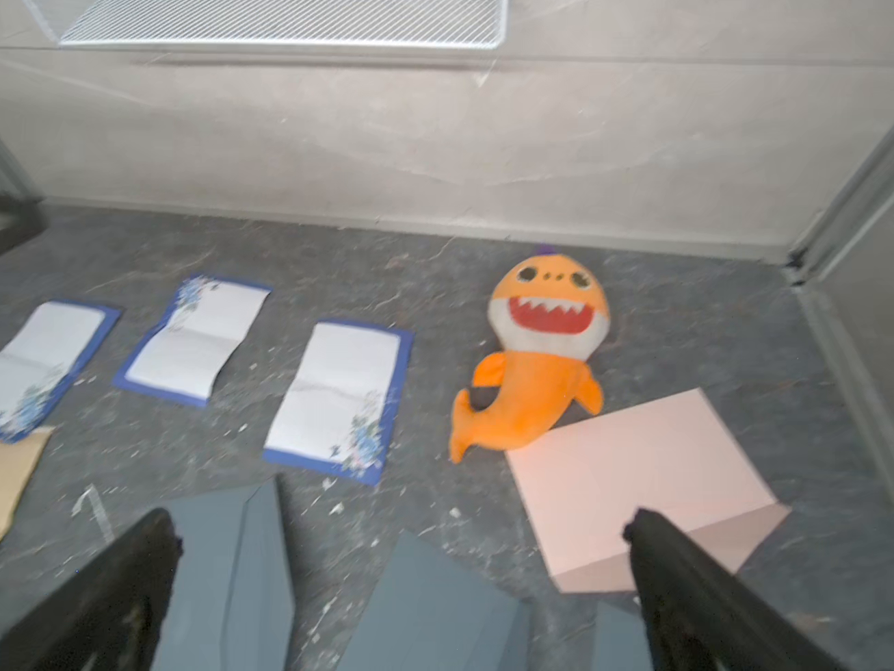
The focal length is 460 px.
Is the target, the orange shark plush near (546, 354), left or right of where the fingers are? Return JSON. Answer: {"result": "right"}
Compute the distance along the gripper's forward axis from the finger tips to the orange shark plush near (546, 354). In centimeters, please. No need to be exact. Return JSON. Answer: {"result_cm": 30}
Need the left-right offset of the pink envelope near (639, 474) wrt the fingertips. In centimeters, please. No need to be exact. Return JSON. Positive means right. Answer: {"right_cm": 22}
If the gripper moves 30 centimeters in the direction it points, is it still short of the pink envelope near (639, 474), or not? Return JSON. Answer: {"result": false}
